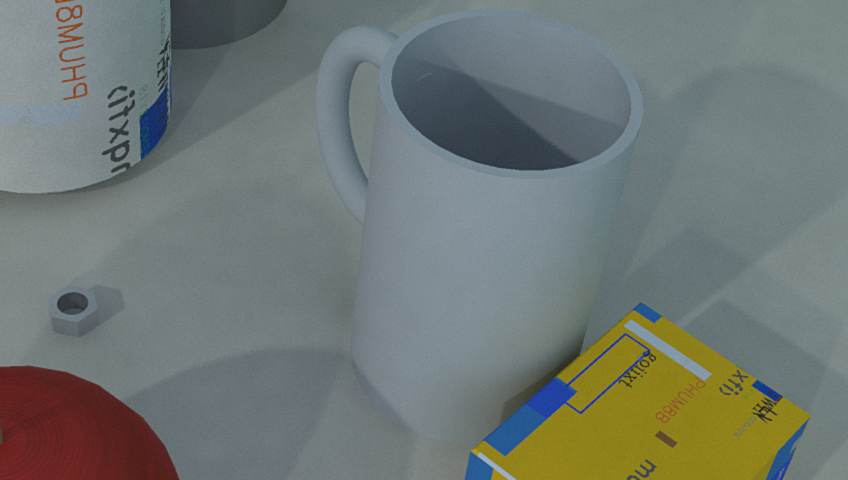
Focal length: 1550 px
Q: Range to the point at (415, 41)? No need to be exact.
A: 0.39 m.
Q: Could you tell me how far apart the nut at (72, 301) and the point at (483, 294) really are? No need to be exact.
A: 0.13 m.
Q: Find which of the point at (6, 369) and the nut at (72, 301) lies farther from the camera.
A: The nut at (72, 301).
Q: what depth is the point at (74, 316) at
No need to be exact.
A: 0.44 m.
Q: I want to know how far the point at (602, 430) is from the camera. No need to be exact.
A: 0.39 m.
